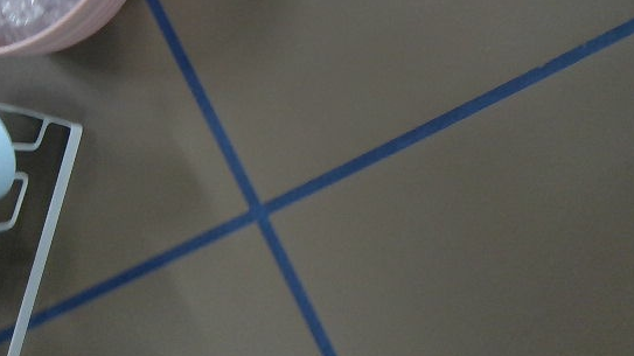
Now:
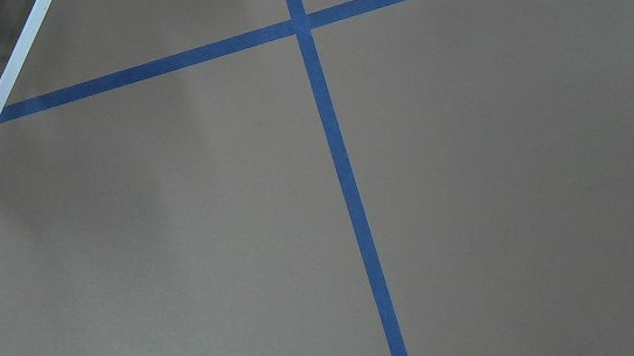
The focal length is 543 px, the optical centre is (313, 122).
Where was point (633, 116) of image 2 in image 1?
[559, 250]
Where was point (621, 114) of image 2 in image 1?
[548, 250]
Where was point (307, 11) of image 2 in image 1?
[262, 201]
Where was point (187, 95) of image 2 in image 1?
[174, 286]
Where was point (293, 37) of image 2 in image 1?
[254, 225]
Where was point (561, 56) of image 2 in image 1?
[484, 206]
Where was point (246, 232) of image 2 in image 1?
out of view
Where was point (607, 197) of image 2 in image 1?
[551, 327]
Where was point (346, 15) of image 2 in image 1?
[294, 199]
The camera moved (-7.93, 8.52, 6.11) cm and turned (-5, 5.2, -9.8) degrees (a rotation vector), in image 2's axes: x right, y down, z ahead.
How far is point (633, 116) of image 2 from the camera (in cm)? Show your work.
In image 1: (559, 250)
Lens distortion: small
Corrected for the turn = (559, 250) rotated by (5, -5.2, 9.8) degrees = (478, 231)
Disparity in x = 478 - 633 = -155 px
Pixels from centre = 478 - 313 = 165 px
Depth = (focal length * move right - pixels from centre * move ahead) / disparity = (543 * (-7.93) - 165 * 6.11) / (-155) = (-4305.99 - 1008.15) / (-155) = -5314.14 / (-155) = 34.3 cm
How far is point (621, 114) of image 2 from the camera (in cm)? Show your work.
In image 1: (548, 250)
Lens distortion: small
Corrected for the turn = (548, 250) rotated by (5, -5.2, 9.8) degrees = (468, 230)
Disparity in x = 468 - 621 = -153 px
Pixels from centre = 468 - 313 = 155 px
Depth = (focal length * move right - pixels from centre * move ahead) / disparity = (543 * (-7.93) - 155 * 6.11) / (-153) = (-4305.99 - 947.05) / (-153) = -5253.04 / (-153) = 34.3 cm
